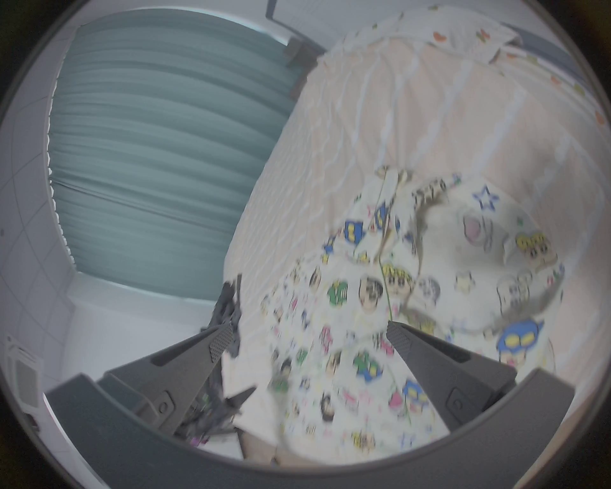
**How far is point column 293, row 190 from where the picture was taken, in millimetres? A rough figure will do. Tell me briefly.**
Roughly 574mm.

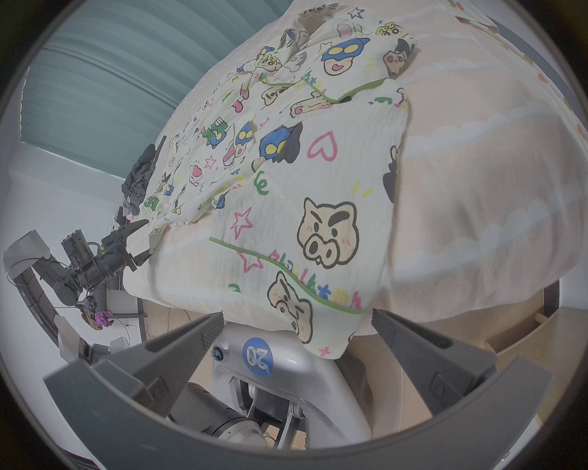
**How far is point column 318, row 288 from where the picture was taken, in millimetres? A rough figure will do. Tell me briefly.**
Roughly 92mm.

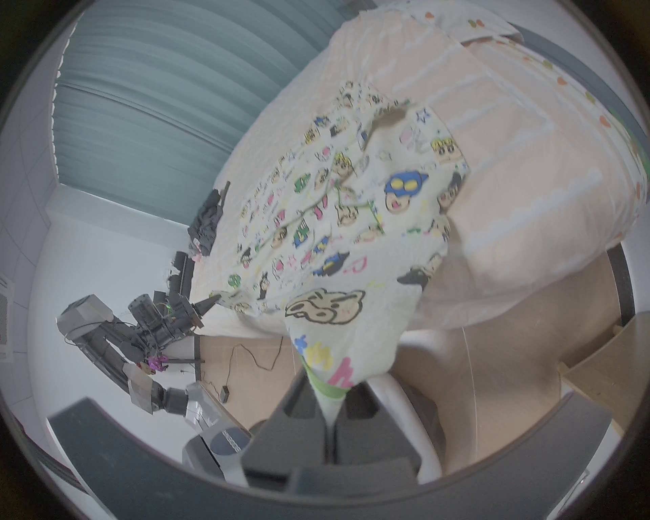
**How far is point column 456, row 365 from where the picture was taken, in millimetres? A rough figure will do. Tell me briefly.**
Roughly 403mm.

